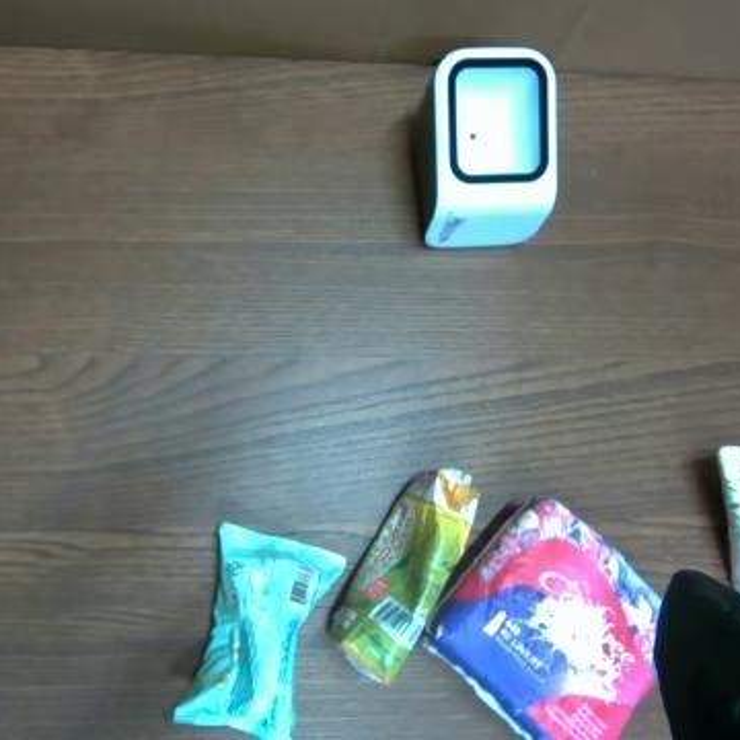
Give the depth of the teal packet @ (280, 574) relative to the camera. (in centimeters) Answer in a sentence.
The teal packet @ (280, 574) lies at roughly 43.1 cm from the camera.
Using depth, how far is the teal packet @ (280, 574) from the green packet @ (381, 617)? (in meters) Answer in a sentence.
A straight line from the teal packet @ (280, 574) to the green packet @ (381, 617) would be 0.070 m long.
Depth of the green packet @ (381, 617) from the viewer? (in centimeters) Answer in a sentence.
The z-distance from the camera to the green packet @ (381, 617) is 40.5 cm.
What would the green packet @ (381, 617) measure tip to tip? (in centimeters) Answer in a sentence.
In the real world, the longest dimension of the green packet @ (381, 617) is about 13.6 cm.
